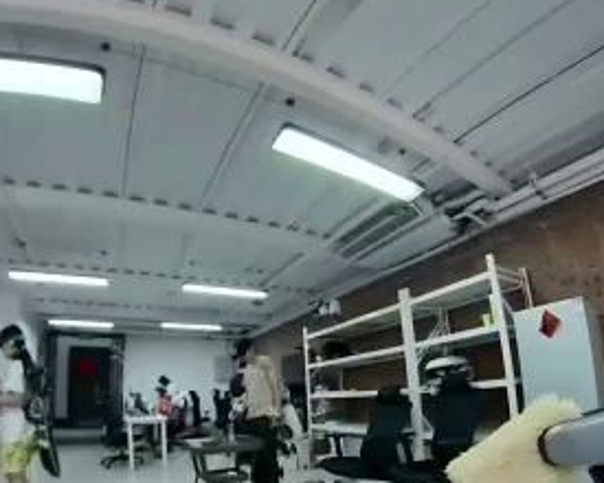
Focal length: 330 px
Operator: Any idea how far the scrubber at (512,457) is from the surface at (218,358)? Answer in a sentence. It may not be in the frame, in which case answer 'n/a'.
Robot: The segment joining the scrubber at (512,457) and the surface at (218,358) has a length of 6.23 meters.
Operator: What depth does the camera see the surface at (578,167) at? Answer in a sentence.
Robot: The picture puts the surface at (578,167) at a depth of 2.17 meters.
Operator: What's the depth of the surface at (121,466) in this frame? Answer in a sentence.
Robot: The surface at (121,466) lies at roughly 3.78 meters from the camera.
